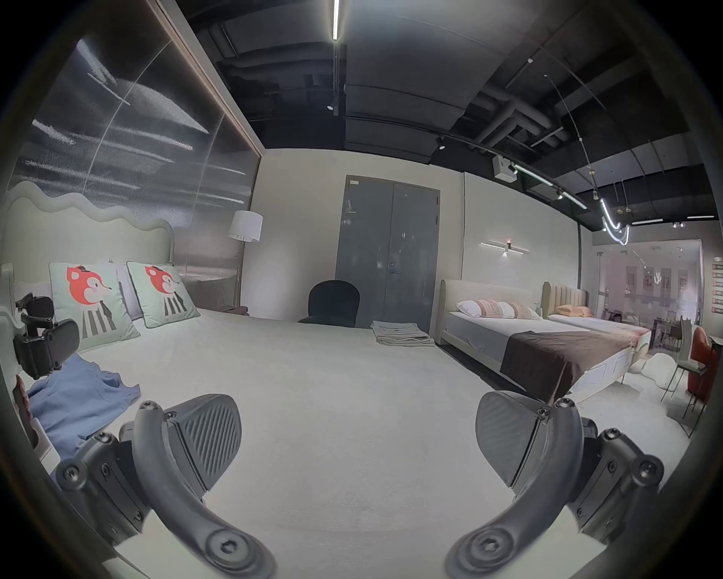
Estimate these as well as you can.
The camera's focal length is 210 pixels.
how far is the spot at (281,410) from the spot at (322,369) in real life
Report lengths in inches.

about 10.5 inches

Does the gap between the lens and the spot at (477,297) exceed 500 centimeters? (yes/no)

no

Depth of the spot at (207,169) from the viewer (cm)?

about 156.4 centimeters

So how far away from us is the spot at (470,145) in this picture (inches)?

about 113.2 inches

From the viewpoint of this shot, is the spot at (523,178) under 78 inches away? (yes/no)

no

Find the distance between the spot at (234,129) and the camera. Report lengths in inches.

about 69.4 inches

